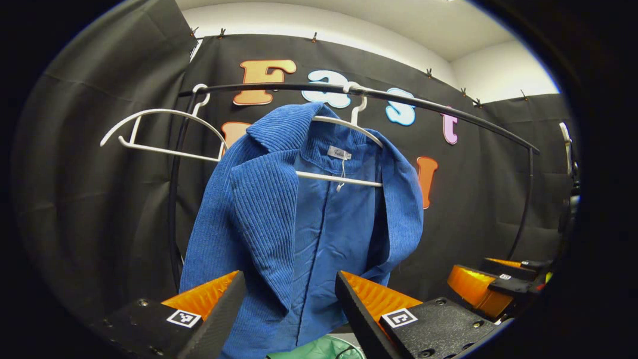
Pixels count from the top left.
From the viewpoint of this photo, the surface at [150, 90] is 48cm away.
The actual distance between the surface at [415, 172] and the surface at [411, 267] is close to 82cm.
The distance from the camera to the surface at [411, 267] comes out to 84cm.
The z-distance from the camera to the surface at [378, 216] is 36cm.
